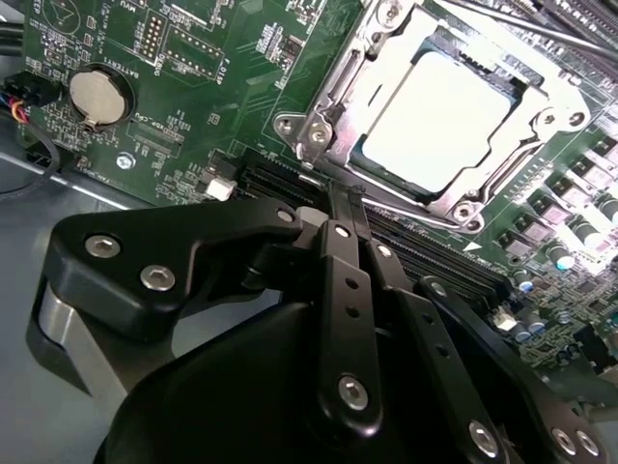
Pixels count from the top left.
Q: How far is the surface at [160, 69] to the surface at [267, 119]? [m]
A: About 0.042 metres, straight-line.
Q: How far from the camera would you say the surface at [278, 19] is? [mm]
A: The camera is 128 millimetres from the surface at [278, 19].
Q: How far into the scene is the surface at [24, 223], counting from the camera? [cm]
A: The depth is 13.8 centimetres.
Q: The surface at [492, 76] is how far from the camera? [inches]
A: The camera is 5.2 inches from the surface at [492, 76].
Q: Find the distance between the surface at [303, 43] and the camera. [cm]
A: Depth: 13.2 centimetres.
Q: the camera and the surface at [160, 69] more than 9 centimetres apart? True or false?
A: true
